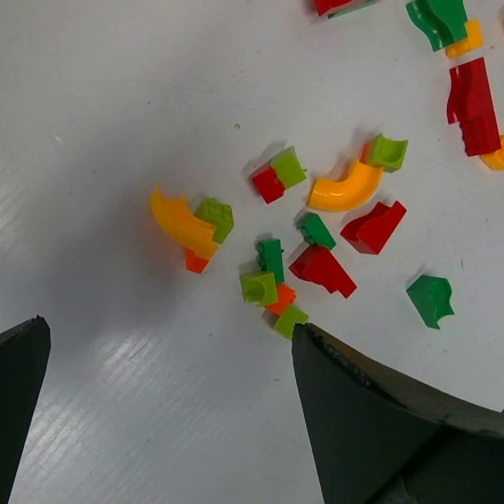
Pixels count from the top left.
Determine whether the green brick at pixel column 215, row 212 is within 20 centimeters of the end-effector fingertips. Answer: Yes
